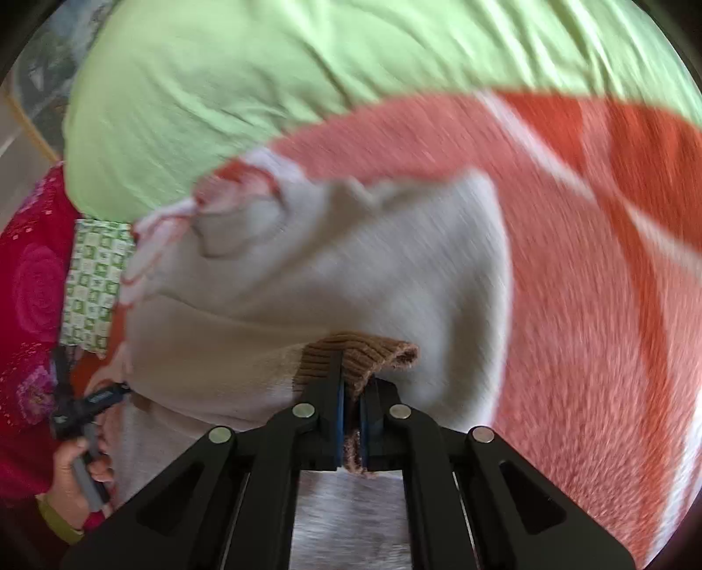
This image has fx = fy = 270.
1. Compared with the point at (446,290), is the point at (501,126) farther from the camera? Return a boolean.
true
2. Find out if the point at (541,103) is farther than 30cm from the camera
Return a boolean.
false
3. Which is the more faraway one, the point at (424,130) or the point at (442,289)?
the point at (424,130)
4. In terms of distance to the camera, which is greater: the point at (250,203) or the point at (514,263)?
the point at (250,203)
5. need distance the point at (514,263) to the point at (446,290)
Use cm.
4.7cm
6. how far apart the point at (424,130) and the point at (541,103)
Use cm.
10.5cm
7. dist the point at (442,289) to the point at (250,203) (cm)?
25.4cm
